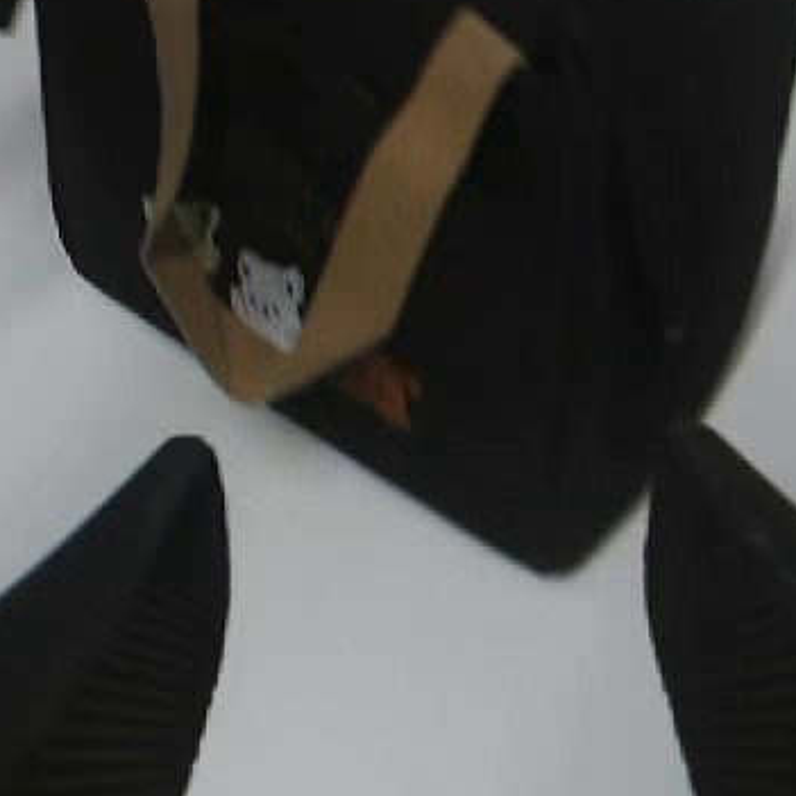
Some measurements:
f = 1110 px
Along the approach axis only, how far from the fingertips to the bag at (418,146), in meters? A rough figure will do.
0.21 meters
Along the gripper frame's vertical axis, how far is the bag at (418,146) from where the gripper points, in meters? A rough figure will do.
0.02 meters down
